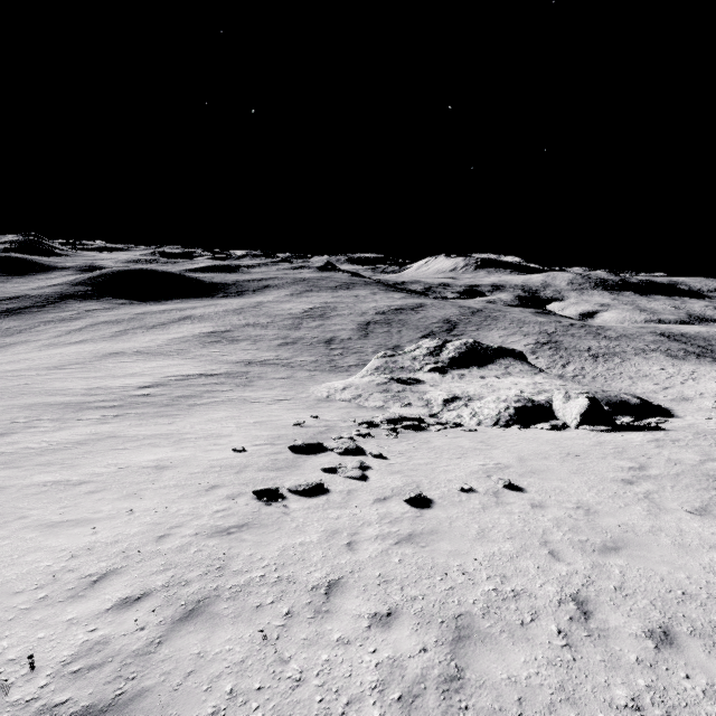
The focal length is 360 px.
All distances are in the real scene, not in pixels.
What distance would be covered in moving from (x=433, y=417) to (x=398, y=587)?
766 inches

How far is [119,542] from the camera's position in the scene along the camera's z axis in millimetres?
7633

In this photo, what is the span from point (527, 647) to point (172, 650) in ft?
16.2

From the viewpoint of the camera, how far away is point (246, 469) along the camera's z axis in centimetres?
1234

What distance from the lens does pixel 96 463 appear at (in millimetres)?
12805

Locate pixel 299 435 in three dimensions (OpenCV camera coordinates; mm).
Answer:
(-2874, 3804, 17516)

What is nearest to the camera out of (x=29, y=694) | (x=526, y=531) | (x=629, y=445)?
(x=29, y=694)

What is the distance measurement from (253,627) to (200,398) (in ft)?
77.3

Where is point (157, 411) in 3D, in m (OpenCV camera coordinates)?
(-12.47, 3.30, 22.23)

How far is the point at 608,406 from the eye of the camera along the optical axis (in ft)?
83.5

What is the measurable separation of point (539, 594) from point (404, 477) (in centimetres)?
565

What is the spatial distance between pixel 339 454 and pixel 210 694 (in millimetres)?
9938

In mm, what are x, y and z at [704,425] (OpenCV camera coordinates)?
(19419, 3796, 20078)

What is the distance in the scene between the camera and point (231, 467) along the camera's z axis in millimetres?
12570

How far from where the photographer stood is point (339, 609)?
574cm

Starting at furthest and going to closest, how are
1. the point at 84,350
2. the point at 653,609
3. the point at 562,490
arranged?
the point at 84,350
the point at 562,490
the point at 653,609

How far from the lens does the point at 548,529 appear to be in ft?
27.0

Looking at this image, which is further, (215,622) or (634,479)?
(634,479)

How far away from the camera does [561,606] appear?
5.84 metres

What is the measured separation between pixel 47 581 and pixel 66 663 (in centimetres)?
232

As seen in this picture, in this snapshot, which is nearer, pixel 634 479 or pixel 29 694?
pixel 29 694

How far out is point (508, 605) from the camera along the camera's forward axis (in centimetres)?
585
